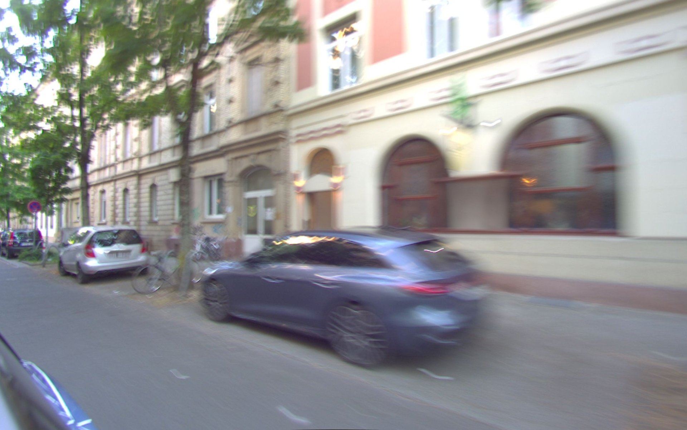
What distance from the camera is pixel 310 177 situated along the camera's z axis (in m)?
11.5

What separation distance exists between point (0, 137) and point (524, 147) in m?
31.7

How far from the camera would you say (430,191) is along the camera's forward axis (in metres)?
8.55

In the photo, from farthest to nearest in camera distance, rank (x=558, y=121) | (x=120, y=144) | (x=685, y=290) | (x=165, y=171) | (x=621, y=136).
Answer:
1. (x=120, y=144)
2. (x=165, y=171)
3. (x=558, y=121)
4. (x=621, y=136)
5. (x=685, y=290)

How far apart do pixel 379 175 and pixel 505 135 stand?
127 inches

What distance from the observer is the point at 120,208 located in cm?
2072

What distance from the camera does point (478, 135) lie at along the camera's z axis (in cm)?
752

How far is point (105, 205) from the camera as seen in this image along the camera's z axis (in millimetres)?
23519

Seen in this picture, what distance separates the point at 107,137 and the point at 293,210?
18.7m

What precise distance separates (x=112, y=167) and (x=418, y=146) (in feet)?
64.2

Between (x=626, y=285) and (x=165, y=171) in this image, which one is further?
(x=165, y=171)

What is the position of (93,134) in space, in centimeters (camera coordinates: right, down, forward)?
(-949, -298, 1386)

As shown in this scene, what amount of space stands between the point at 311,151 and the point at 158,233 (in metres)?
10.9

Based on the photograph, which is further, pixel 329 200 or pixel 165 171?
pixel 165 171

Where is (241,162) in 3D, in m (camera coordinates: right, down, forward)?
(-3.53, -1.83, 13.01)

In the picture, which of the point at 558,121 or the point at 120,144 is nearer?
the point at 558,121

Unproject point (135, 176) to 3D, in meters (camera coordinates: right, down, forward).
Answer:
(-10.93, -1.94, 19.27)

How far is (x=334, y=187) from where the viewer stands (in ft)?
33.0

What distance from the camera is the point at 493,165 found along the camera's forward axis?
7.37 metres

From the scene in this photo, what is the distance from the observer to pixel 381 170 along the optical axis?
939 cm

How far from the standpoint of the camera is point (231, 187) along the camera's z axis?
13274 mm

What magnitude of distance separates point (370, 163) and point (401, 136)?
1065 millimetres

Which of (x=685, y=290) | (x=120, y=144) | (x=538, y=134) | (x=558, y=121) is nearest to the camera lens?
(x=685, y=290)
